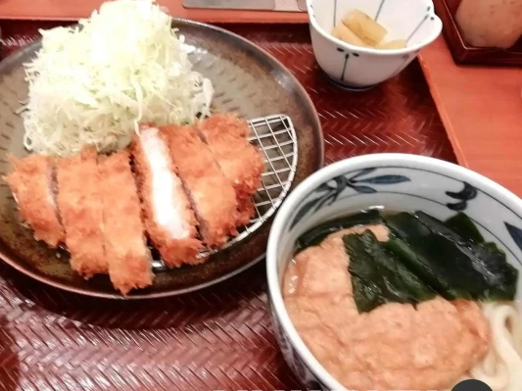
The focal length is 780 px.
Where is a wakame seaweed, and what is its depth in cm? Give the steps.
Location: (419, 259)
Endpoints: (298, 241), (517, 274)
Span in the image = √((517 − 298)² + (274 − 241)²) = 221 px
Real span ≈ 12.5 cm
Distance = focal length × real span / span in the image = 780 × 12.5 / 221 = 44.1 cm
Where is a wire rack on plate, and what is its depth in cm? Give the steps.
Location: (272, 177)
Endpoints: (163, 269), (290, 119)
Span in the image = √((290 − 163)² + (269 − 119)²) = 197 px
Real span ≈ 14.1 cm
Distance = focal length × real span / span in the image = 780 × 14.1 / 197 = 55.8 cm
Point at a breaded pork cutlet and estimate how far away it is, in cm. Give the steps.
Location: (123, 225)
Endpoints: (113, 154), (132, 288)
Span in the image = √((132 − 113)² + (288 − 154)²) = 135 px
Real span ≈ 8.7 cm
Distance = focal length × real span / span in the image = 780 × 8.7 / 135 = 50.3 cm
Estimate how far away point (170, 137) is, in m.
0.556
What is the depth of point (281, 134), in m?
0.569
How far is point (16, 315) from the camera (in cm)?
48.3
